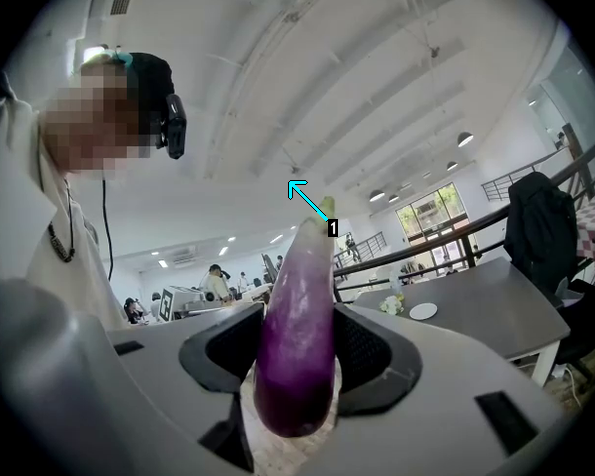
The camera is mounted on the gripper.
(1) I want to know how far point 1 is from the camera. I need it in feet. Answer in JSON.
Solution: {"estimate_ft": 13.8}
